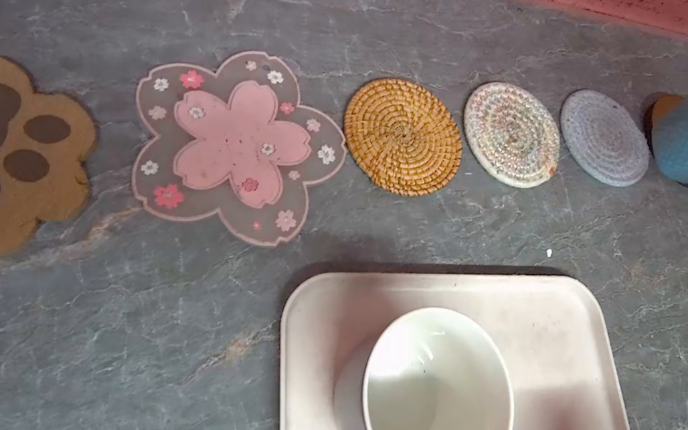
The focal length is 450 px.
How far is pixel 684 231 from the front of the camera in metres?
0.443

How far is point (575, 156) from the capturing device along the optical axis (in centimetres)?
43.2

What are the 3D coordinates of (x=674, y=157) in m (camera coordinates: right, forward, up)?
(0.265, 0.338, 0.043)

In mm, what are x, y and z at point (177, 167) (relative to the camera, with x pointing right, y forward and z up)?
(-115, 331, 31)

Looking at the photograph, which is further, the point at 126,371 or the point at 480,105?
the point at 480,105

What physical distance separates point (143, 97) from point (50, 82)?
58mm

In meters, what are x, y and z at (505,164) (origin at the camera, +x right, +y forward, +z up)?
(0.149, 0.402, 0.043)

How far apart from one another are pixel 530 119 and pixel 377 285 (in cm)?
23.1

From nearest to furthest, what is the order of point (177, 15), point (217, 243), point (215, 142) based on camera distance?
point (217, 243), point (215, 142), point (177, 15)

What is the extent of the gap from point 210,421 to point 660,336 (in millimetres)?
387

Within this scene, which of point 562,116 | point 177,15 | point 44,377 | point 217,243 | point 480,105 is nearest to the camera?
point 44,377

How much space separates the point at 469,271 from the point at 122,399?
0.255 m

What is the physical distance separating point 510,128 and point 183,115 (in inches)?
11.24

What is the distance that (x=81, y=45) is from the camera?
0.349 m

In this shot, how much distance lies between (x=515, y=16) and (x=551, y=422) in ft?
1.273

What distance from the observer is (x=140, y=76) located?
1.153ft

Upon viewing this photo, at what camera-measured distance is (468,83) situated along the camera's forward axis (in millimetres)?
434

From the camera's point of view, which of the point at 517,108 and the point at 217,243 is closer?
the point at 217,243

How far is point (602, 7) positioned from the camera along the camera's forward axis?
55.1cm

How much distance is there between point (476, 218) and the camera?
38.3cm

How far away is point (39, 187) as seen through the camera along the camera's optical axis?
0.988 feet

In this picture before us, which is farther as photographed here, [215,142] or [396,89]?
[396,89]

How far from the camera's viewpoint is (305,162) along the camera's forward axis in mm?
357
